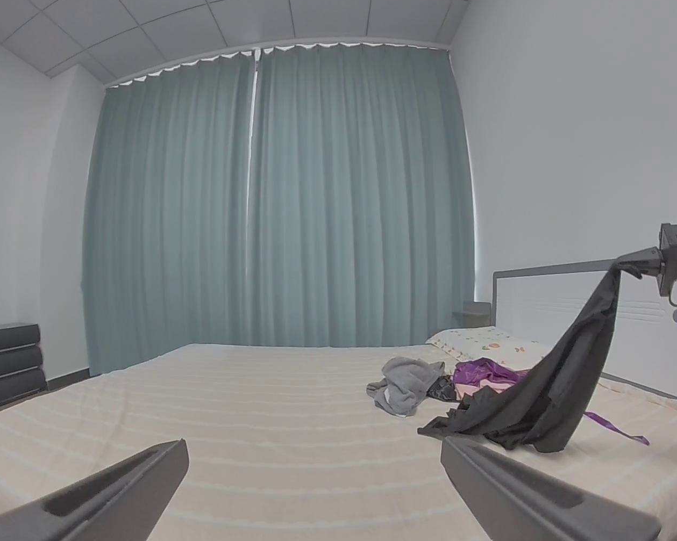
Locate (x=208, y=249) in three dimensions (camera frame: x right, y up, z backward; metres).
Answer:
(-0.968, 0.179, -1.965)

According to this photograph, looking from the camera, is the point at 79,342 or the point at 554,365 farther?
the point at 79,342

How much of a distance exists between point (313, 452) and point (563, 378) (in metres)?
0.483

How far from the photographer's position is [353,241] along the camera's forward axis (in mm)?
2000

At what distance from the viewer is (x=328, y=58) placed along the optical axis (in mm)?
2113

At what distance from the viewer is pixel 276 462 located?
447mm

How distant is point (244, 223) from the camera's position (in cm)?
198.5

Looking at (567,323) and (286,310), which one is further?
(286,310)

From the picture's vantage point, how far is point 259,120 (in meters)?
2.048

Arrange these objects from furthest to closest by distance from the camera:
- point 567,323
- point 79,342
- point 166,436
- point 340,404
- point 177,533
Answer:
1. point 79,342
2. point 567,323
3. point 340,404
4. point 166,436
5. point 177,533

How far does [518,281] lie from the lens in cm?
143.5

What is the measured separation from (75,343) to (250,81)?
2.724 meters

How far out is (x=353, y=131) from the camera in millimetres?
2062

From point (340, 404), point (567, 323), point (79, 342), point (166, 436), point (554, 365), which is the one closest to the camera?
point (554, 365)

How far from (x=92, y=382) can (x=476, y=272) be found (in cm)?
234.7

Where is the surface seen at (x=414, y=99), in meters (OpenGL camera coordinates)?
(0.625, 1.398, -2.097)

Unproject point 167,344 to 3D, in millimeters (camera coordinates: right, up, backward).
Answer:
(-1354, -557, -1912)

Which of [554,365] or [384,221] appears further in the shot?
[384,221]

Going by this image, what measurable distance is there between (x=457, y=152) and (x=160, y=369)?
7.953 ft

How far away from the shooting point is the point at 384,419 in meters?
0.647

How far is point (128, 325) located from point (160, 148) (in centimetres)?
153.1

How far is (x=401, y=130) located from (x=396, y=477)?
2.247m

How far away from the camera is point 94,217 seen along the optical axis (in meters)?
1.961
